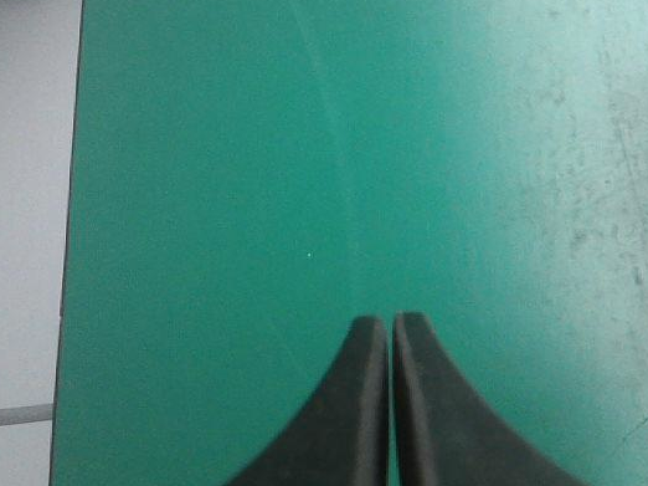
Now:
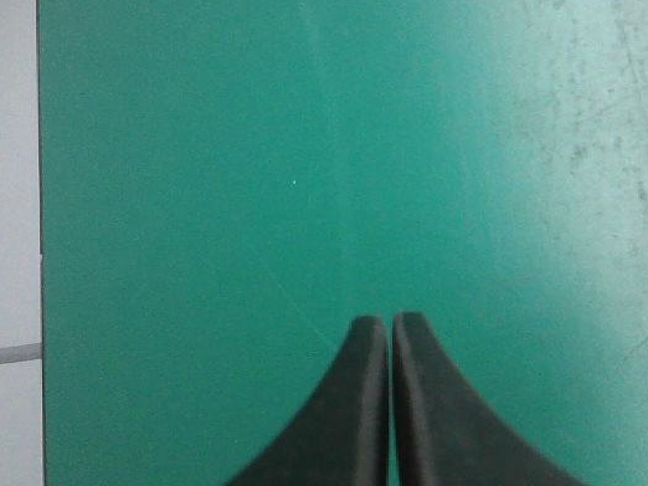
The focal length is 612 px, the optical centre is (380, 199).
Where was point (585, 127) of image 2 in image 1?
[584, 214]
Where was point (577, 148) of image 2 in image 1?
[577, 233]
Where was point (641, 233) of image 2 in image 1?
[637, 316]
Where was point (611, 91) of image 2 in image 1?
[608, 182]
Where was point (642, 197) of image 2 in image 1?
[638, 281]
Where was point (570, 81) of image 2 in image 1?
[570, 171]
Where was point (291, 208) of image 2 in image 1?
[303, 279]
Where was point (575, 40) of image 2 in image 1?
[574, 134]
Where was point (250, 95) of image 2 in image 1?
[269, 170]
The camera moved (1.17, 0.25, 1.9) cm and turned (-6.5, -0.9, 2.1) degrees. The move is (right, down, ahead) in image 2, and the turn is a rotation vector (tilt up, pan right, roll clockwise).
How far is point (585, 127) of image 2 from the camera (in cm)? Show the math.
Match in image 1: (584, 214)
Lens distortion: small
Corrected for the turn = (584, 214) rotated by (6.5, 0.9, -2.1) degrees = (595, 137)
Disparity in x = 595 - 585 = 10 px
Pixels from centre = 595 - 380 = 215 px
Depth = (focal length * move right - pixels from centre * move ahead) / disparity = (612 * 1.17 - 215 * 1.9) / 10 = (716.04 - 408.5) / 10 = 307.54 / 10 = 30.8 cm
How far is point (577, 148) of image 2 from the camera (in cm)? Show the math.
Match in image 1: (577, 233)
Lens distortion: small
Corrected for the turn = (577, 233) rotated by (6.5, 0.9, -2.1) degrees = (588, 156)
Disparity in x = 588 - 577 = 11 px
Pixels from centre = 588 - 380 = 208 px
Depth = (focal length * move right - pixels from centre * move ahead) / disparity = (612 * 1.17 - 208 * 1.9) / 11 = (716.04 - 395.2) / 11 = 320.84 / 11 = 29.2 cm
